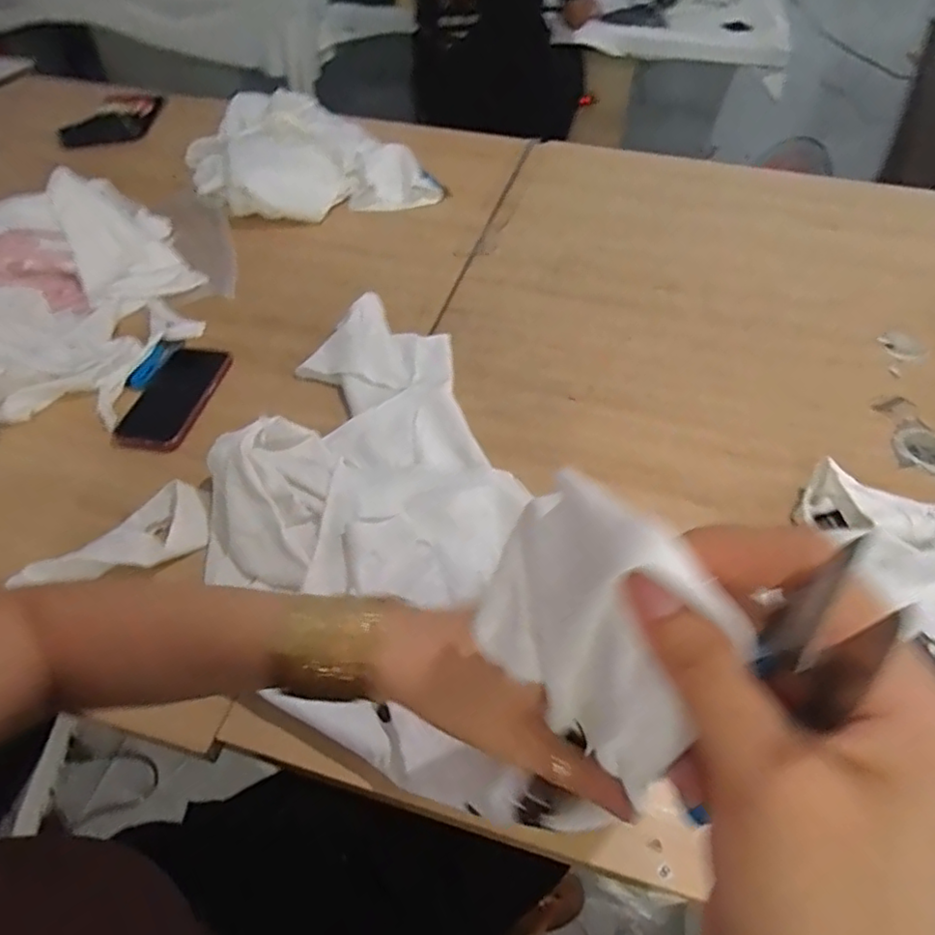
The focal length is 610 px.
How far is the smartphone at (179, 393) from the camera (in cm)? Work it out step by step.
Edge pixels: (211, 350), (137, 449)
True size across the line of sight ≈ 15.0 cm
Apparent size = √((211 − 137)² + (449 − 350)²) = 124 px
Distance = focal length × true size ÷ apparent size = 610 × 15.0 ÷ 124 = 73.8 cm
